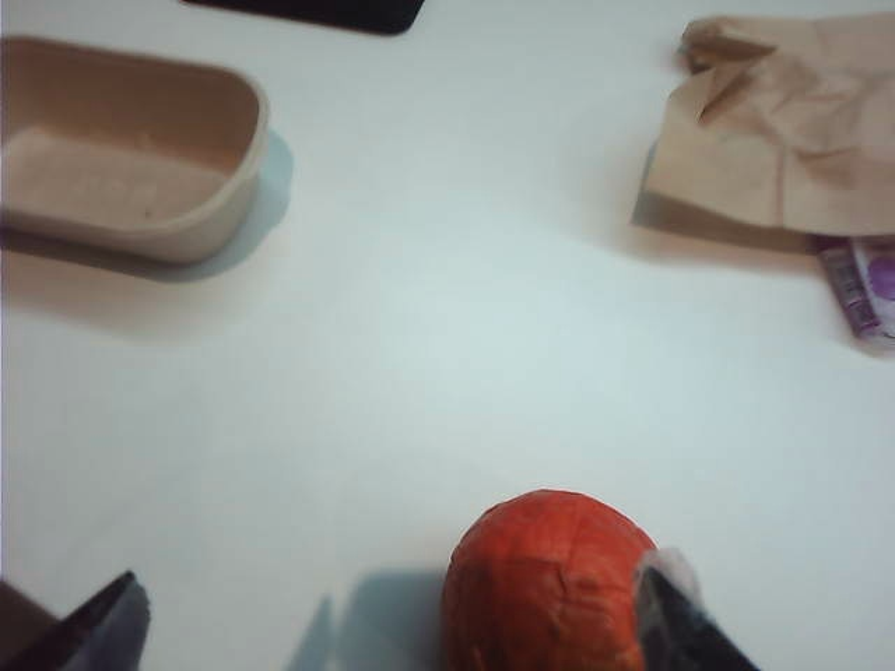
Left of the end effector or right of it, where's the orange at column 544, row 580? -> Right.
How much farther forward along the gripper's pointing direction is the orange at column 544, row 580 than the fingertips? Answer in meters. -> 0.056 meters.
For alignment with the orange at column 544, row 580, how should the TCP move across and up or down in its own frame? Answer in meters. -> Right: 0.033 meters and down: 0.072 meters.
